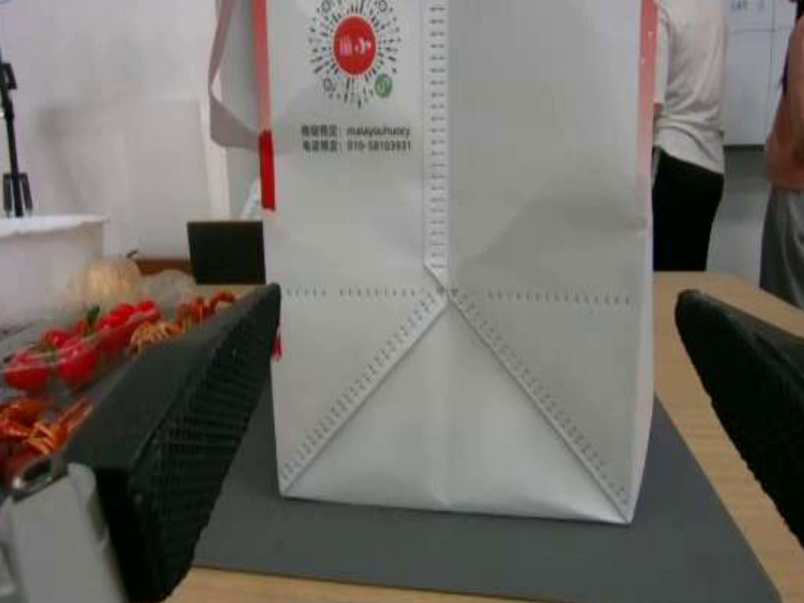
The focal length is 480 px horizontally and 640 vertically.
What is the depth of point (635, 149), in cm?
21.3
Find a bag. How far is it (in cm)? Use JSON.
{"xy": [457, 70], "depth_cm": 22.9}
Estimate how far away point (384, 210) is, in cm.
24.0
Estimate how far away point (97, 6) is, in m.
0.843
